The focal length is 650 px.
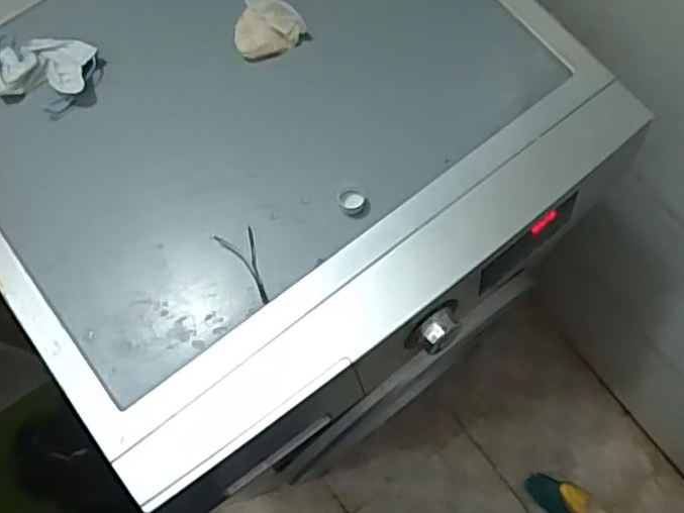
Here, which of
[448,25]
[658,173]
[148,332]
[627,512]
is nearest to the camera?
[148,332]

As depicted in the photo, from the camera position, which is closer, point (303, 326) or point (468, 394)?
point (303, 326)

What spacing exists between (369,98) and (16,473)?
984mm

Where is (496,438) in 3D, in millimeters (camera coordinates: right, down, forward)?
(318, 375, 1333)

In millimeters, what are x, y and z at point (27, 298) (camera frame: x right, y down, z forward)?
(-281, 37, 579)

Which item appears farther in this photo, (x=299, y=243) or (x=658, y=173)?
(x=658, y=173)

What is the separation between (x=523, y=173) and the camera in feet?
2.042

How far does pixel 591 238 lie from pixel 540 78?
1.530 ft

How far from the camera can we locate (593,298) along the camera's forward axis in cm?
114.8

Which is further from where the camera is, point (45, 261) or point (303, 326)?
point (303, 326)

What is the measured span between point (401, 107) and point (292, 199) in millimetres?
147

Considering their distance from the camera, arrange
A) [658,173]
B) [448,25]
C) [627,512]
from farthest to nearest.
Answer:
[627,512] > [658,173] > [448,25]

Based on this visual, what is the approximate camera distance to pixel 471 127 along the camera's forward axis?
0.638 meters

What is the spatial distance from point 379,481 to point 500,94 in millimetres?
900

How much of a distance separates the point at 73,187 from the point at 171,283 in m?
0.136

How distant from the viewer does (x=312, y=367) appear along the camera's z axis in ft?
2.410

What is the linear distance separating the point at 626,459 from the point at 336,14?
1.072m

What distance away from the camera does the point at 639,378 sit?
121.2cm

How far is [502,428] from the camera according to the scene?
134.1cm

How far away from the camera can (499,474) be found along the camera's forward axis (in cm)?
131.1

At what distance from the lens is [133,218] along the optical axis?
0.613m

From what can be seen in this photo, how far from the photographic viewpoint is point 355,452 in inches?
51.52

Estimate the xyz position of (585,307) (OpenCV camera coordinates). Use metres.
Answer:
(0.445, 0.093, 1.185)
